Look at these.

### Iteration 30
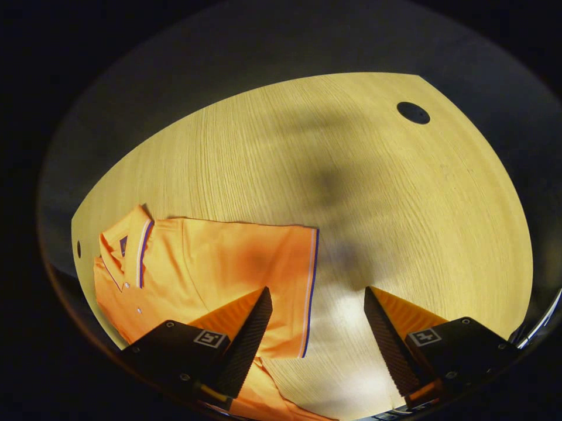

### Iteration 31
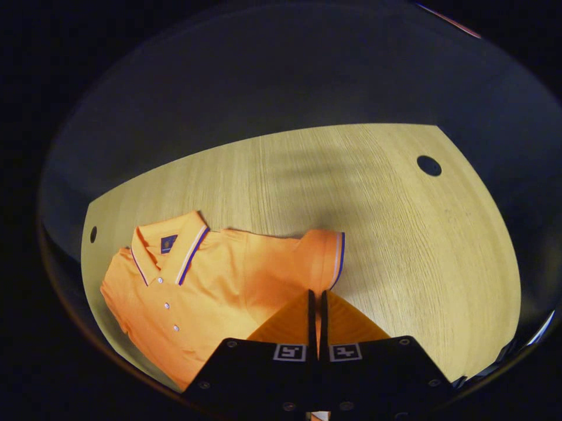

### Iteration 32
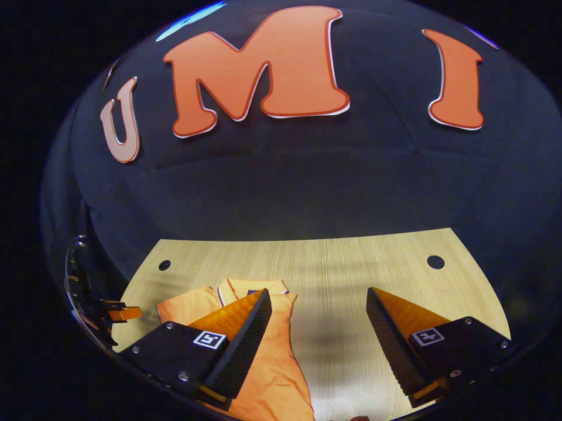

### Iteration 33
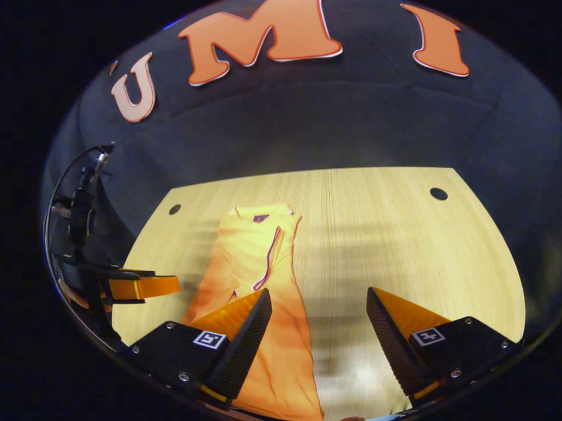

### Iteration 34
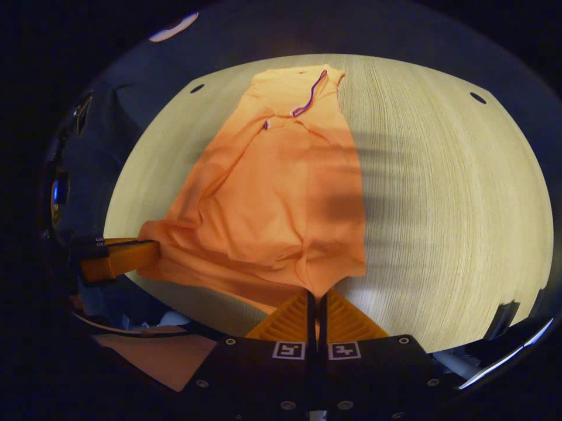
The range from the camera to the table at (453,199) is 16.0 centimetres.
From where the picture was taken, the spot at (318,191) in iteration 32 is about 41.1 centimetres away.
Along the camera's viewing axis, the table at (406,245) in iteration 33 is 30.2 centimetres out.
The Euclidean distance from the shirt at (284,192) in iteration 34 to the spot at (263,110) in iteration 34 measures 17.3 centimetres.
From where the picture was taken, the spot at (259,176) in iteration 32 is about 40.7 centimetres away.
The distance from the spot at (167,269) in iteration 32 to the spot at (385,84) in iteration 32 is 80.0 centimetres.
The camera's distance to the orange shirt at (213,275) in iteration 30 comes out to 18.1 centimetres.
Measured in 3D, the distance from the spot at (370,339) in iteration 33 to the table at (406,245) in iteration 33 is 21.6 centimetres.
